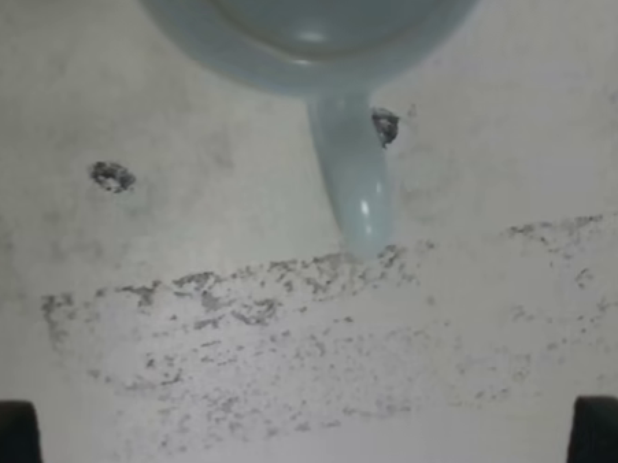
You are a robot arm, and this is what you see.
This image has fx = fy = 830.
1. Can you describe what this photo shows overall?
A pale, glossy, cup-like item with a handle or spout pointing down sits at the top, partly out of frame. Beneath it is a whitish surface with dark scuffs and worn patches. Dark gripper tips show at the lower left and right corners.
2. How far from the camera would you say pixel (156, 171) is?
0.217m
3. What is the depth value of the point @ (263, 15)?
0.133m
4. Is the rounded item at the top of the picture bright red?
No, it's pale bluish-grey.
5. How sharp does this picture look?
It looks somewhat soft and grainy, with muted colours.
